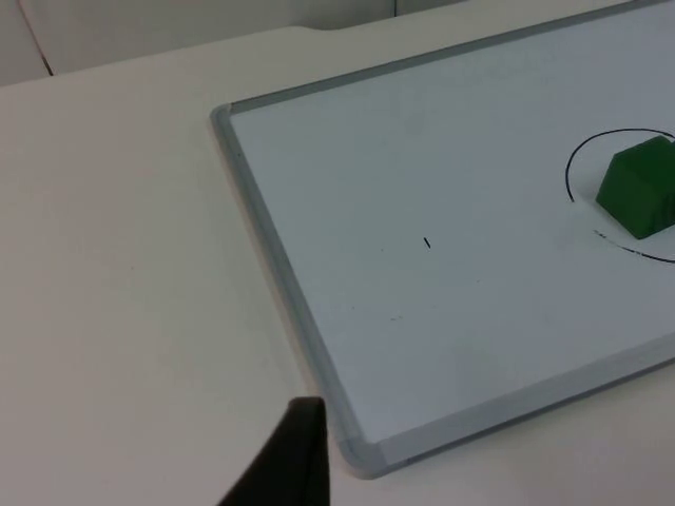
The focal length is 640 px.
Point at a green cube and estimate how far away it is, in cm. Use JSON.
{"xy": [636, 194], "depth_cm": 48.3}
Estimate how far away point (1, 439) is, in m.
0.414
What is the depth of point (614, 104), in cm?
60.9
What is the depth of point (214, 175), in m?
0.572
